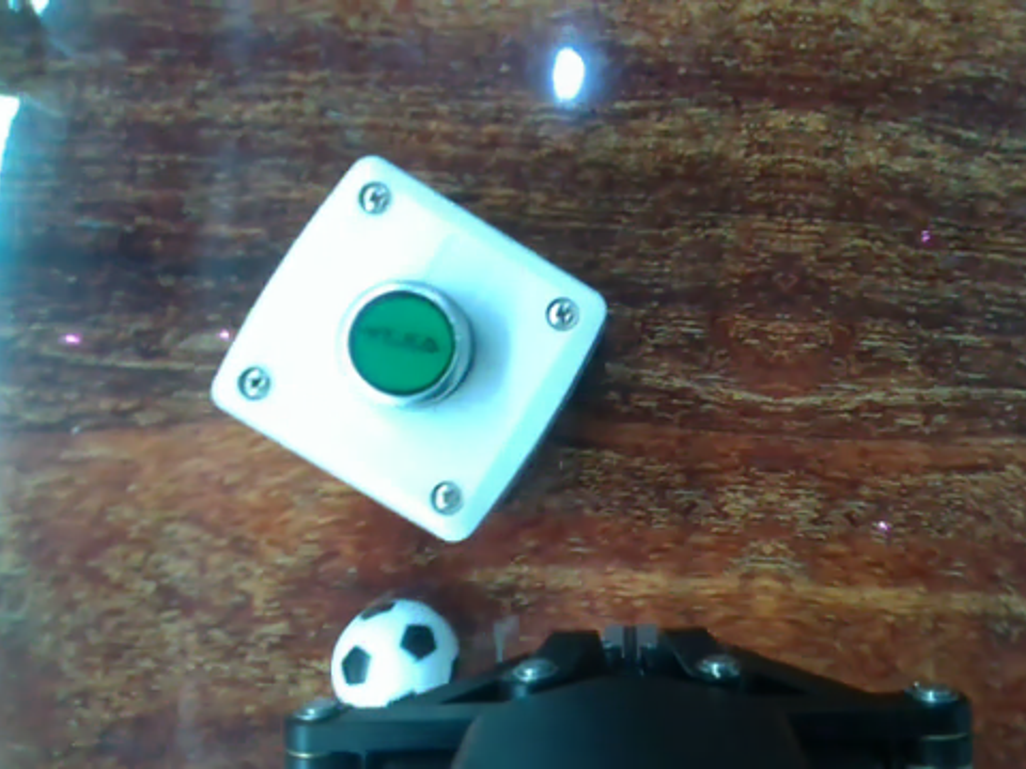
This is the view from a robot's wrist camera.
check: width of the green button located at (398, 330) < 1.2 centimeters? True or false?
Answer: false
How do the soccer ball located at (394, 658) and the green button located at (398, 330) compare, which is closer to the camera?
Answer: The closer one is the green button.
